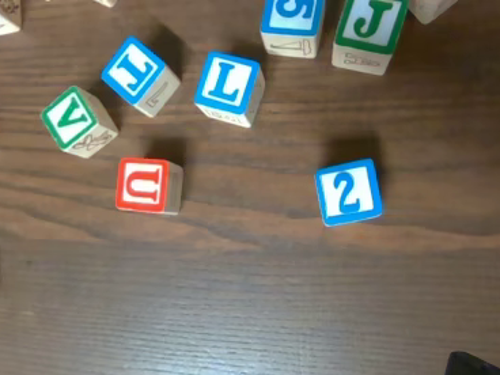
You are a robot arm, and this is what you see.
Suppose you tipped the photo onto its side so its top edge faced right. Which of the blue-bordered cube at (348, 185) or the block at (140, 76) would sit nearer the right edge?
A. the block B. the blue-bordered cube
A

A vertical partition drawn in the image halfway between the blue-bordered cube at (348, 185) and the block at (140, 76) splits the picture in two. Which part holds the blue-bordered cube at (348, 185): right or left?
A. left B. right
B

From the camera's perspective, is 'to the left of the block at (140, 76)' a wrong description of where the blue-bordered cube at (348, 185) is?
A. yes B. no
A

